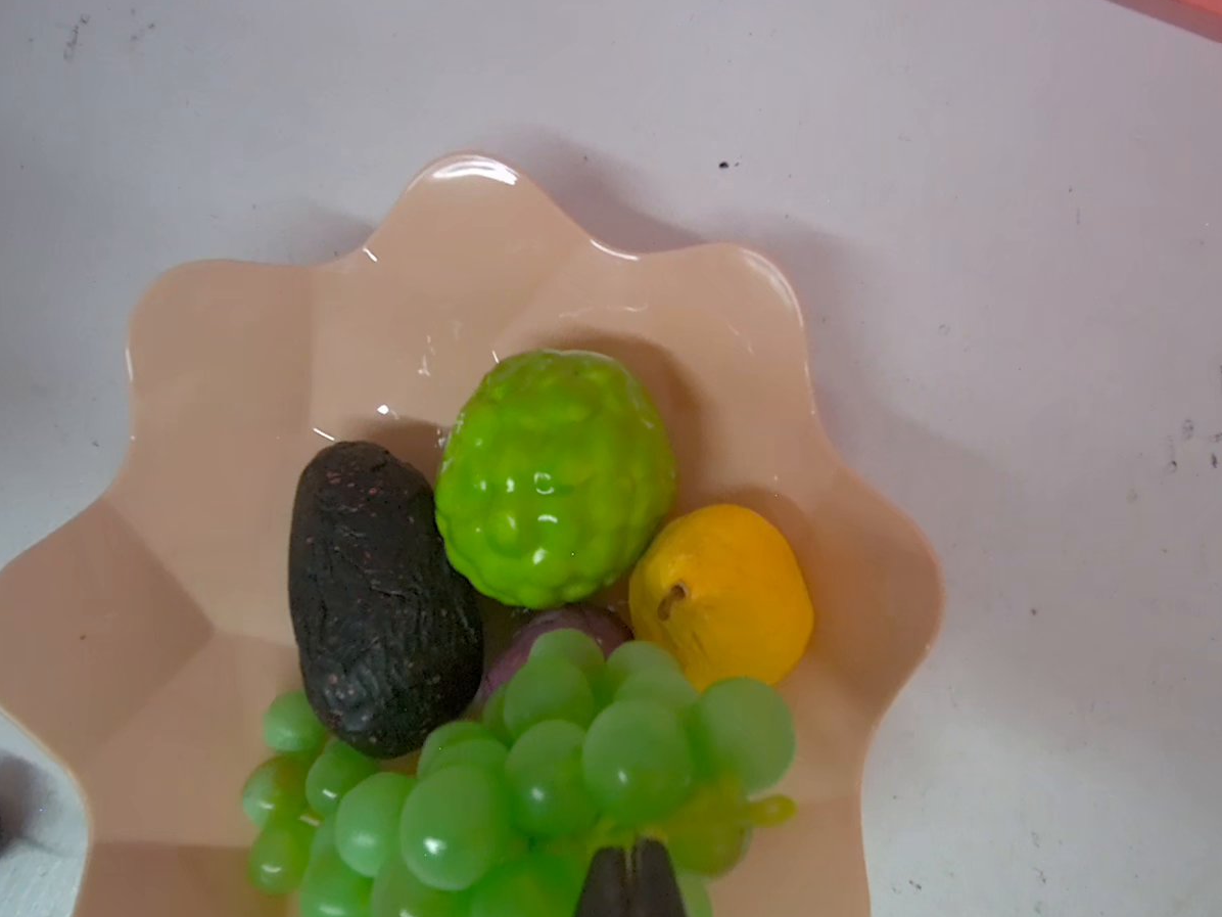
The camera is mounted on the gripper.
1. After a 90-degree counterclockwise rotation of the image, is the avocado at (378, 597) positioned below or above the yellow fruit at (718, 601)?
below
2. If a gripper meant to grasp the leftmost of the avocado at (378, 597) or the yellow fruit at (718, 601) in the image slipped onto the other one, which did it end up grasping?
the yellow fruit
